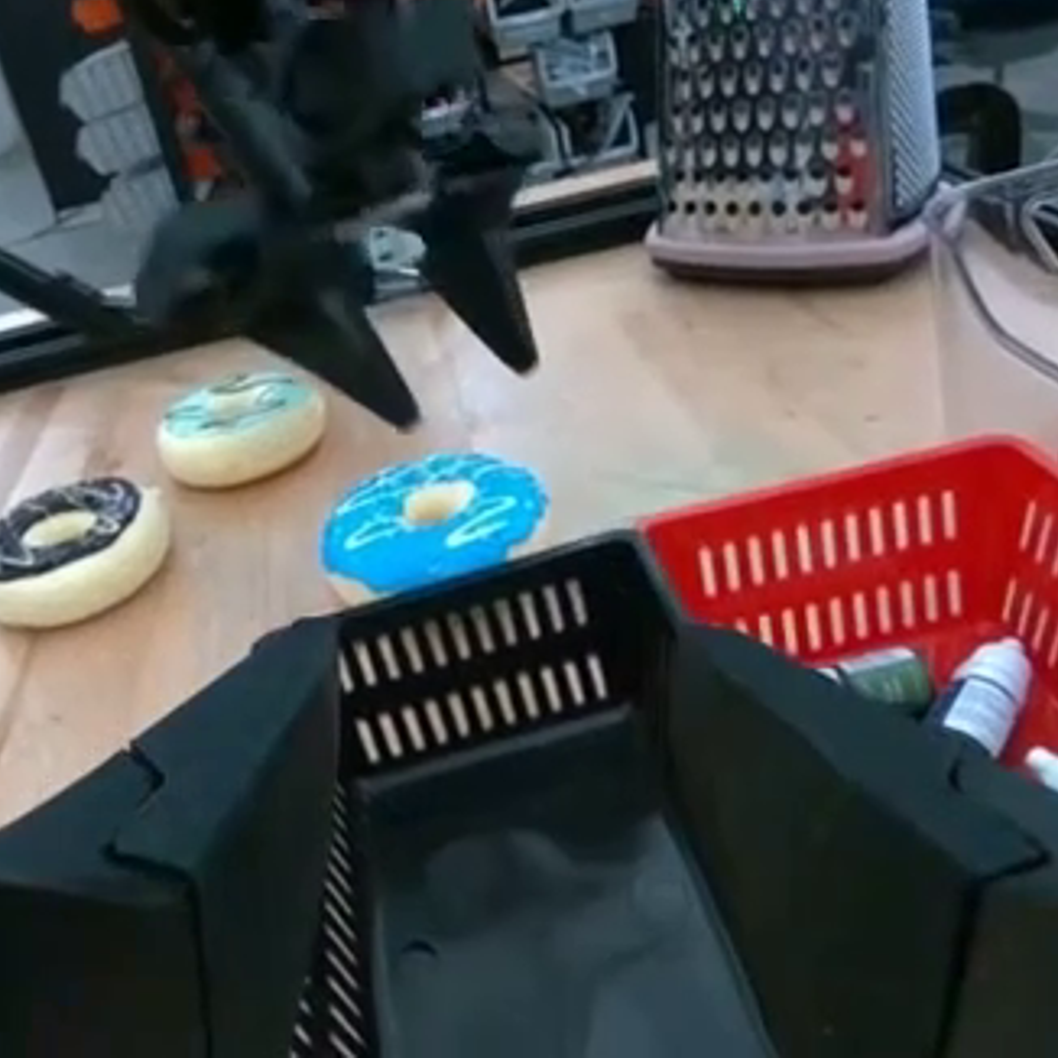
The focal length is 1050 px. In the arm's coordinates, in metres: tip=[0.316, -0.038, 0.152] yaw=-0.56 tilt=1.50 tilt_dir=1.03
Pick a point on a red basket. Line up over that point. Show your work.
Red basket: pixel (949, 550)
Where the gripper would land: below the picture
Gap right in the picture ≈ 0.126 m
Gap up in the picture ≈ 0.173 m
Picture right, in the arm's axes = (cos(yaw), sin(yaw)) = (cos(-0.56), sin(-0.56)) = (0.847, -0.531)
Picture up, in the arm's axes = (-sin(yaw), cos(yaw)) = (0.531, 0.847)
Move = gap right × picture right + gap up × picture up = 0.126 × (0.847, -0.531) + 0.173 × (0.531, 0.847) = (0.199, 0.080) m
Goal = tip + move = (0.316, -0.038) + (0.199, 0.080) = (0.515, 0.042) m
Length of the move = √(0.199² + 0.080²) = 0.214 m
Lined up to begin with (within 0.02 m)? 0.214 ≥ 0.02, so no
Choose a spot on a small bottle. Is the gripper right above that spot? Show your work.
Small bottle: pixel (975, 712)
Where the gripper would land: below the picture
Gap right in the picture ≈ 0.108 m
Gap up in the picture ≈ 0.120 m
Picture right, in the arm's axes = (cos(yaw), sin(yaw)) = (cos(-0.56), sin(-0.56)) = (0.847, -0.531)
Picture up, in the arm's axes = (-sin(yaw), cos(yaw)) = (0.531, 0.847)
Move = gap right × picture right + gap up × picture up = 0.108 × (0.847, -0.531) + 0.120 × (0.531, 0.847) = (0.155, 0.044) m
Goal = tip + move = (0.316, -0.038) + (0.155, 0.044) = (0.471, 0.006) m
Length of the move = √(0.155² + 0.044²) = 0.161 m
Lined up (within 0.02 m)? 0.161 ≥ 0.02, so no
